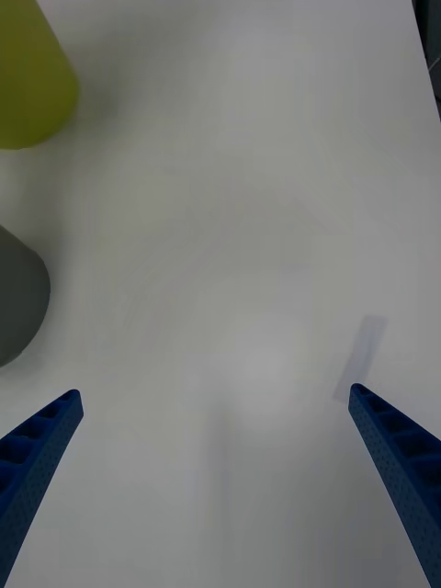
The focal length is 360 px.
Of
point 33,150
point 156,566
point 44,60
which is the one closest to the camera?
point 156,566

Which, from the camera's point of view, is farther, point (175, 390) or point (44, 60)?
point (44, 60)

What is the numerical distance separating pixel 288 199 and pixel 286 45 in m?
0.222

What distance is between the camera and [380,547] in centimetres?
27.2

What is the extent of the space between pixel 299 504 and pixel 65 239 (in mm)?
372

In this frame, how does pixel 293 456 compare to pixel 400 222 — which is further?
pixel 400 222

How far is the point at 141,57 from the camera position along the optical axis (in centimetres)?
49.4

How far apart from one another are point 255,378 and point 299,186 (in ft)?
0.688

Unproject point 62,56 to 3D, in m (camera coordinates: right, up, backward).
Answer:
(-0.201, 0.309, -0.461)

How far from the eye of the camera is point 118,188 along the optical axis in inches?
17.22

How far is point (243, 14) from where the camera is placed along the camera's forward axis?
1.573 feet

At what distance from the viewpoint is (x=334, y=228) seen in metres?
0.366

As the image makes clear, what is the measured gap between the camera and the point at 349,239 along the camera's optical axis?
359mm

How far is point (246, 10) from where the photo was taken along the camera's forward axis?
0.480 m

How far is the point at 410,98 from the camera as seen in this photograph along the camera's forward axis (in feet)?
1.297

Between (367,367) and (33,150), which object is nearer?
(367,367)

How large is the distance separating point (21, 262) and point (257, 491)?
0.314 metres

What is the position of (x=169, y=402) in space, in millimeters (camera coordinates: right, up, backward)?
(-48, -103, -346)

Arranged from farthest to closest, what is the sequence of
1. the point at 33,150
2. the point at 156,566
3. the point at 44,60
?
the point at 33,150 > the point at 44,60 > the point at 156,566

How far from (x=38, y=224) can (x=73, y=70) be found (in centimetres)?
23.7

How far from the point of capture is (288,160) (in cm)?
40.2

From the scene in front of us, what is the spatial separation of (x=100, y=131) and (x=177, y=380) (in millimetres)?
340

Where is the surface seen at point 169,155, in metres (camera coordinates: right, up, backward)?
(-0.060, 0.170, -0.437)
